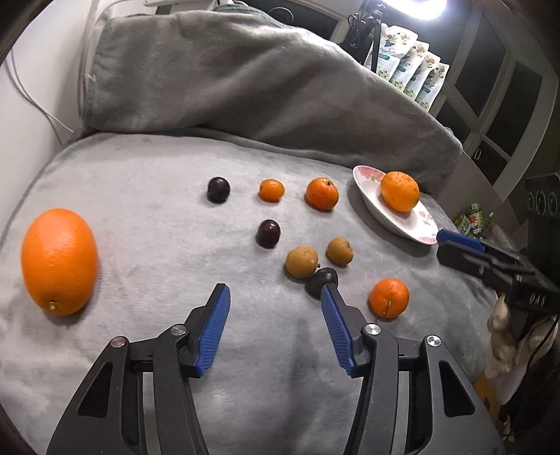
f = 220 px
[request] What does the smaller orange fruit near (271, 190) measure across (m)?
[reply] 0.028 m
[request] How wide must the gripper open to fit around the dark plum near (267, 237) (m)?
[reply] 0.020 m
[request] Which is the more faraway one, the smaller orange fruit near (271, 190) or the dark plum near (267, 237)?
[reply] the smaller orange fruit
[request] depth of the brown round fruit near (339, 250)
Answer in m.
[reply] 0.198 m
